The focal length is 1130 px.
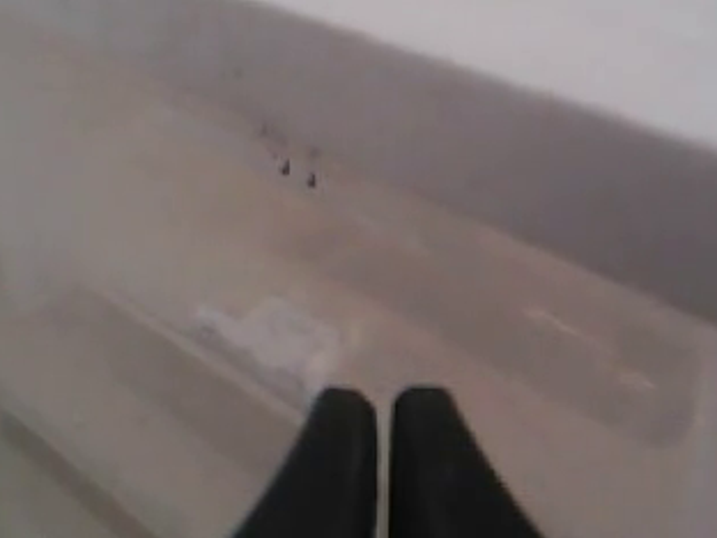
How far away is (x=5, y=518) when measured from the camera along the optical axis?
373 millimetres

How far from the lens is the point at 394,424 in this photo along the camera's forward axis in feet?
0.357

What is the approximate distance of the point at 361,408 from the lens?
4.40 inches

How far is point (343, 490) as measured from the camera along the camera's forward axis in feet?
0.311

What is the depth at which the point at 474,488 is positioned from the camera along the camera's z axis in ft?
0.312

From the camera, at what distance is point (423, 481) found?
0.096 m
